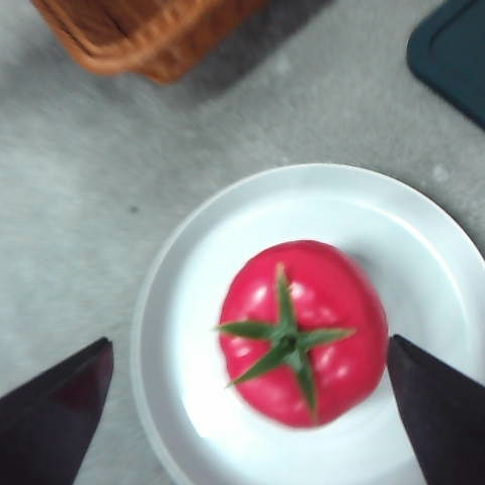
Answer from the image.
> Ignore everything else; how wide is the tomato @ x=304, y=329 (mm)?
70 mm
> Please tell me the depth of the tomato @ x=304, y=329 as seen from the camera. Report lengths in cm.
18.5 cm
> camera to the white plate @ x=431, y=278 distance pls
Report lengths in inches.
9.2 in
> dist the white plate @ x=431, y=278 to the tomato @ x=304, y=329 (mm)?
87 mm
